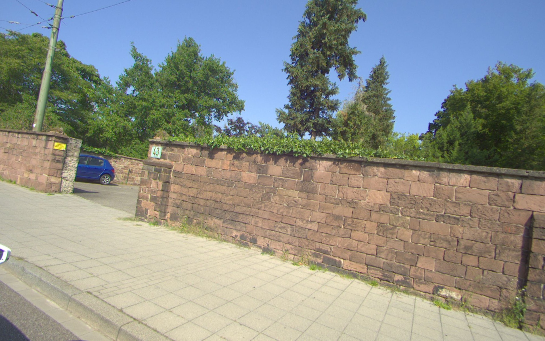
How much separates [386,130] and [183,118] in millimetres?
20321

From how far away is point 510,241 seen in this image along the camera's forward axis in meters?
3.76

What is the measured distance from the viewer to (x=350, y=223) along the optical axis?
15.7ft

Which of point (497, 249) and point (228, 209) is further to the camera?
point (228, 209)

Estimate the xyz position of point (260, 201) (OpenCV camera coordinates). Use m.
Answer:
(-0.28, 0.45, 5.73)

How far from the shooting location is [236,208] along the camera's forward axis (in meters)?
5.96

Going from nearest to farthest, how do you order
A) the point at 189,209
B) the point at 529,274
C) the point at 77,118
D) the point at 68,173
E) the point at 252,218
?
the point at 529,274 → the point at 252,218 → the point at 189,209 → the point at 68,173 → the point at 77,118

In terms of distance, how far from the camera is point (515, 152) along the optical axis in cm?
2301

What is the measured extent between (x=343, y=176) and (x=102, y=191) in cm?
1207

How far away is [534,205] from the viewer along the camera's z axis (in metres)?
3.68

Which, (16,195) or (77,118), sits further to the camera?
(77,118)

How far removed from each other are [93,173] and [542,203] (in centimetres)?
1817

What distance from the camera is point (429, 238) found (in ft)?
13.9

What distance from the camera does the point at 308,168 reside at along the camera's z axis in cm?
525

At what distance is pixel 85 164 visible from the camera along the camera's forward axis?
1527 cm

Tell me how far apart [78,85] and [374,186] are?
1356 inches

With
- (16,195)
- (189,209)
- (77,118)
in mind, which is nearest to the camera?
(189,209)

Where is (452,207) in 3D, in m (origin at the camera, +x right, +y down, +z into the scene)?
(2.63, 0.42, 4.11)

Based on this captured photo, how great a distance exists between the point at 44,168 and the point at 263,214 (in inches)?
335

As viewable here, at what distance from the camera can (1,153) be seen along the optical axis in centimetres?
1125

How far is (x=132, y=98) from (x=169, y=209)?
108 feet

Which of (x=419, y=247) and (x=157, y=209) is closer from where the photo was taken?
(x=419, y=247)

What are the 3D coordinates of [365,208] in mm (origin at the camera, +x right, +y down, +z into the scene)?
(1547, 494, 4722)
